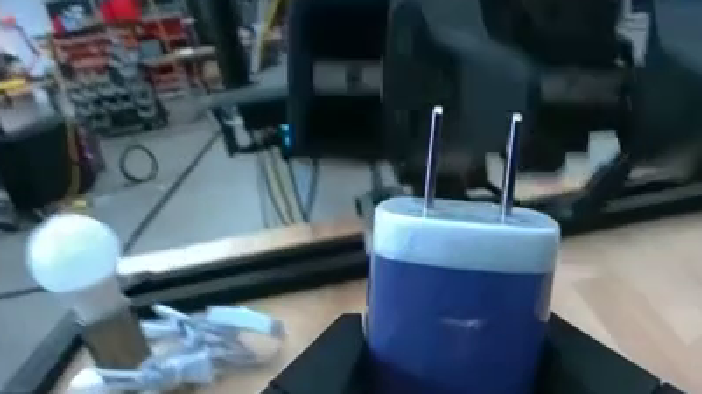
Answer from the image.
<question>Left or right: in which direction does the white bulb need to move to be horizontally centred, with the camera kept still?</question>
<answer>right</answer>
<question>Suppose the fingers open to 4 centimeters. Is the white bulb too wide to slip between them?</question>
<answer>Yes.</answer>
